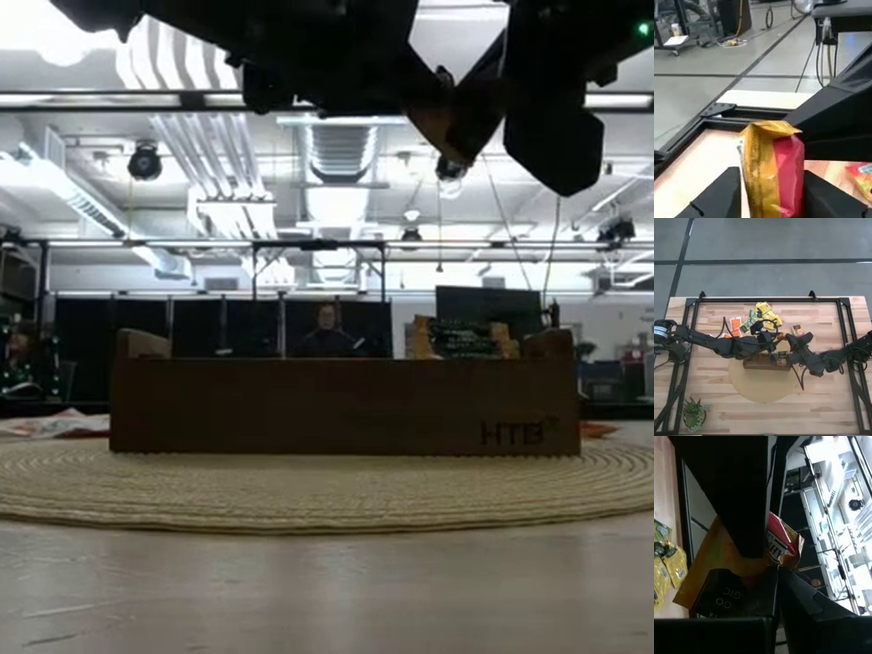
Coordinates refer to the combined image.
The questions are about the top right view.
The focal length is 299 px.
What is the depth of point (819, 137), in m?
0.12
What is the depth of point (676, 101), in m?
2.64
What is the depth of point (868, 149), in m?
0.12
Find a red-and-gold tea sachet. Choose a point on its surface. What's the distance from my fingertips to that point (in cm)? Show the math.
Where the fingertips would meet: at (772, 181), depth ~ 11.0 cm
Red-and-gold tea sachet: at (772, 168), depth ~ 9.0 cm
Forward = object depth - fingertip depth = 9.0 - 11.0 = -2.0 cm
Right of the fingertips ~ -0.2 cm
Down from the fingertips ~ -0.7 cm
Distance = sqrt(forward**2 + right**2 + down**2) = sqrt((-2.0)**2 + (-0.2)**2 + (-0.7)**2) = 2.1 cm
